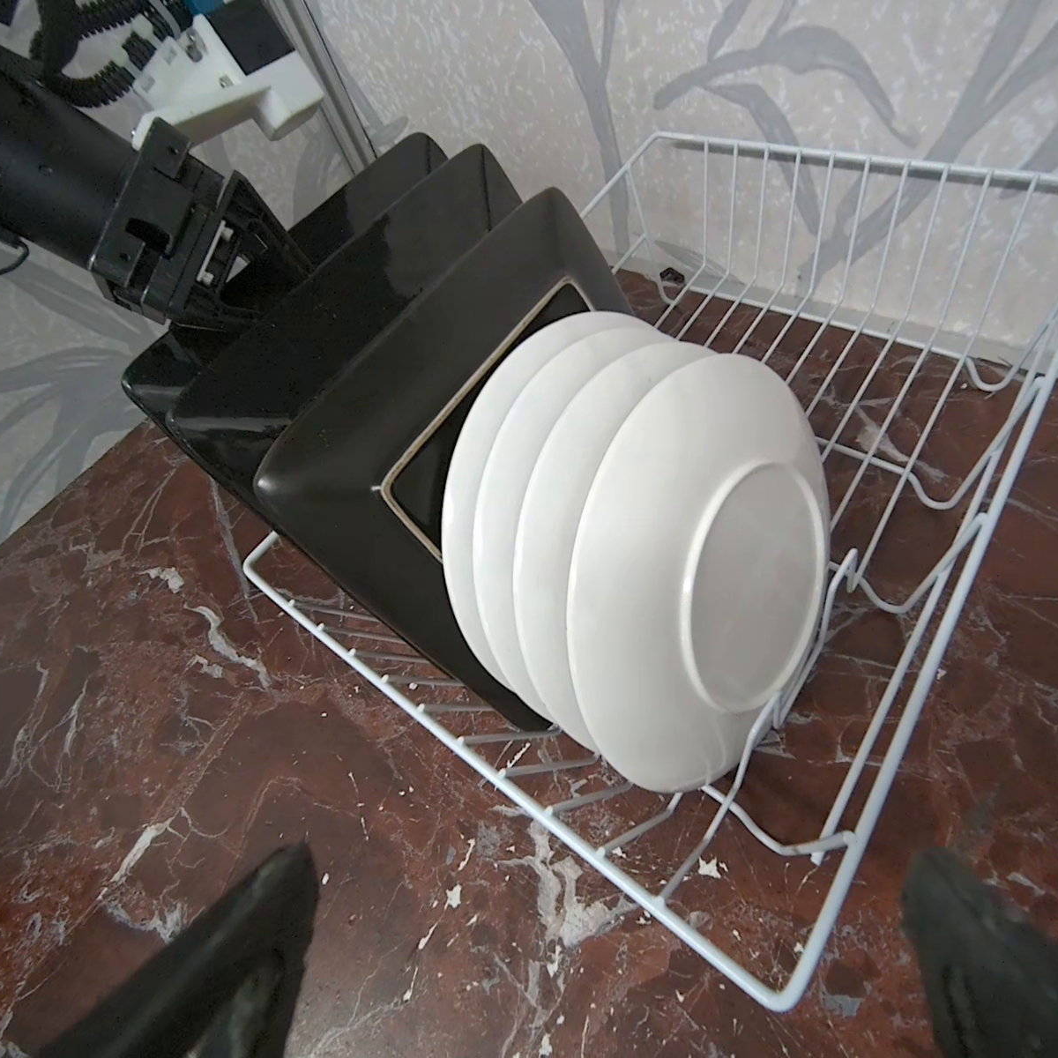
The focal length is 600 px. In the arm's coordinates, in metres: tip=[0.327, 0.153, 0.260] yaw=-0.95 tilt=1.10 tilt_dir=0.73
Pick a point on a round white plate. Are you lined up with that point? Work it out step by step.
Round white plate: at (703, 531)
Going straight down, the gripper lands at: (702, 949)
Error right in the picture ≈ 0.024 m
Error up in the picture ≈ 0.128 m
Picture right, in the arm's axes = (cos(yaw), sin(yaw)) = (cos(-0.95), sin(-0.95)) = (0.582, -0.813)
Picture up, in the arm's axes = (-sin(yaw), cos(yaw)) = (0.813, 0.582)
Move = error right × picture right + error up × picture up = 0.024 × (0.582, -0.813) + 0.128 × (0.813, 0.582) = (0.118, 0.055) m
New position = tip + move = (0.327, 0.153) + (0.118, 0.055) = (0.445, 0.208) m
Distance to move = √(0.118² + 0.055²) = 0.130 m
Lined up (within 0.02 m)? 0.130 ≥ 0.02, so no
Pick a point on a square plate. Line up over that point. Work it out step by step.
Square plate: at (238, 406)
Going straight down, the gripper lands at: (702, 949)
Error right in the picture ≈ -0.169 m
Error up in the picture ≈ 0.183 m
Picture right, in the arm's axes = (cos(yaw), sin(yaw)) = (cos(-0.95), sin(-0.95)) = (0.582, -0.813)
Picture up, in the arm's axes = (-sin(yaw), cos(yaw)) = (0.813, 0.582)
Move = error right × picture right + error up × picture up = -0.169 × (0.582, -0.813) + 0.183 × (0.813, 0.582) = (0.050, 0.244) m
New position = tip + move = (0.327, 0.153) + (0.050, 0.244) = (0.377, 0.397) m
Distance to move = √(0.050² + 0.244²) = 0.249 m
Lined up to begin with (within 0.02 m)? 0.249 ≥ 0.02, so no
